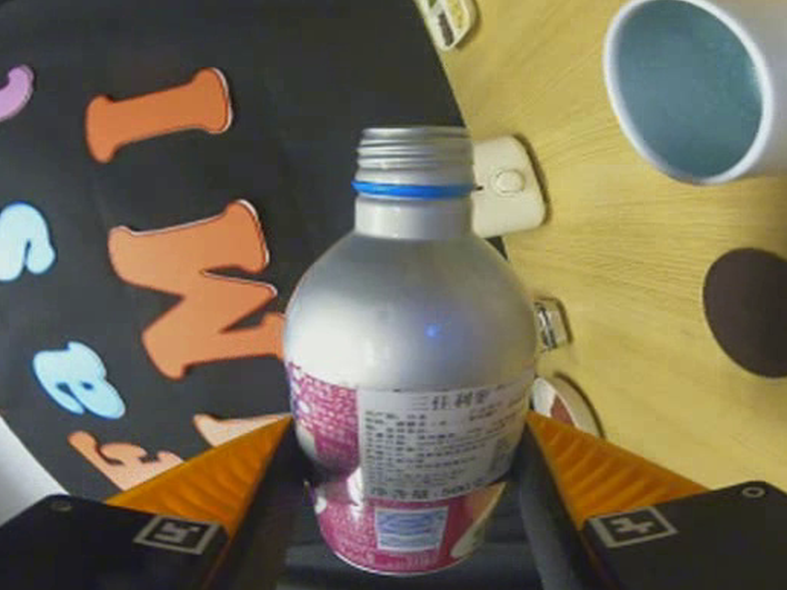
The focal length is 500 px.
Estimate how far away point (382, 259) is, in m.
0.108
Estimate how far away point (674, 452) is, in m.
0.384
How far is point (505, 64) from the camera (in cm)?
47.6
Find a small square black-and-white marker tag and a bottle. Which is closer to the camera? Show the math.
Small square black-and-white marker tag: pixel (632, 525), depth ≈ 7.0 cm
Bottle: pixel (411, 349), depth ≈ 9.9 cm
Compare the depths: 7.0 < 9.9
Closer: small square black-and-white marker tag
